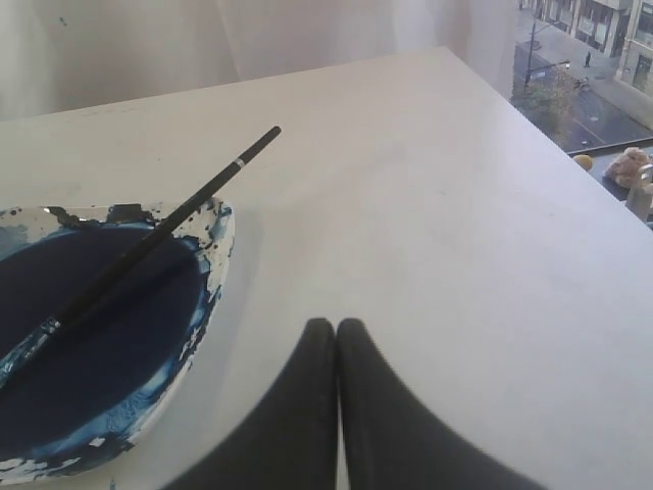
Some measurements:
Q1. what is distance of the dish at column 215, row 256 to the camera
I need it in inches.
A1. 15.0 in.

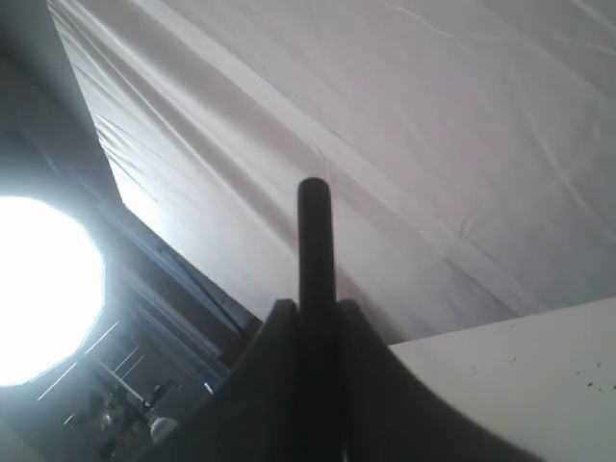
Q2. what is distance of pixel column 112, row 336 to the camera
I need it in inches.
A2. 165.1 in.

